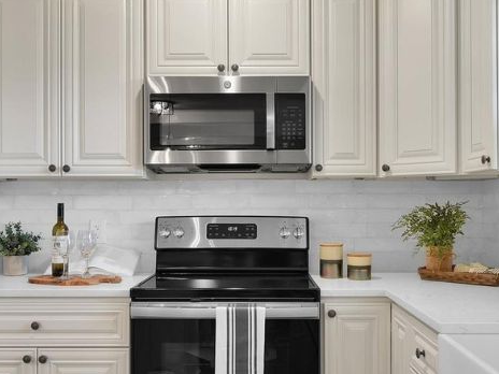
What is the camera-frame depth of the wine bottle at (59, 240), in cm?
271.5
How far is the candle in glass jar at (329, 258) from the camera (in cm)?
273.4
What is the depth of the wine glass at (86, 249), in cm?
271.4
